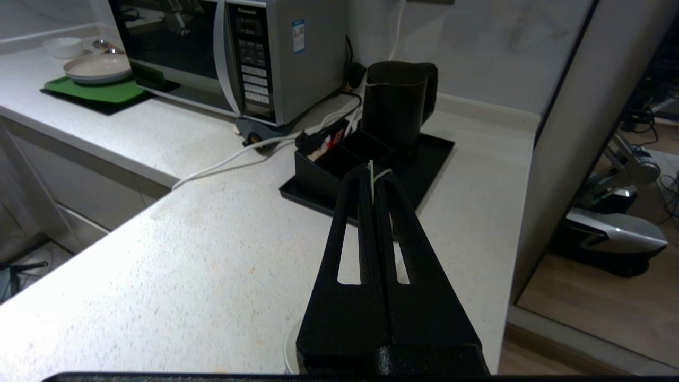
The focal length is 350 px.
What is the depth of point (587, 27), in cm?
72.4
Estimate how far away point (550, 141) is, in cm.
88.1
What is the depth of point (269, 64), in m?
0.700
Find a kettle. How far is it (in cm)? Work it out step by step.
Position in the image: (399, 100)
Edges: (394, 150), (404, 62)
Size in pixels = √((404 - 394)² + (150 - 62)²) = 89 px
Real size ≈ 17.3 cm
Distance = focal length · real size / size in pixels = 350 · 17.3 / 89 = 68.0 cm
